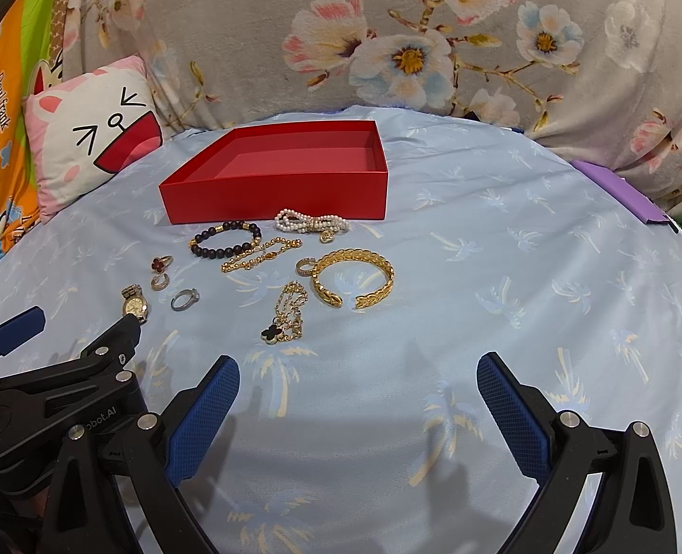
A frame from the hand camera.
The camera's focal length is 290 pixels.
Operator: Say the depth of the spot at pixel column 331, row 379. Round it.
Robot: ~16 cm
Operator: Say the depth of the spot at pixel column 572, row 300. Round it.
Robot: ~19 cm
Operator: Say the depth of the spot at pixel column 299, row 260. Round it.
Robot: ~24 cm
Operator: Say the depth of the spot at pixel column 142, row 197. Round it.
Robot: ~37 cm
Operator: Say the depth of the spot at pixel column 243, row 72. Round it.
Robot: ~52 cm
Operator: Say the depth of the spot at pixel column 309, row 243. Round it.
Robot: ~26 cm
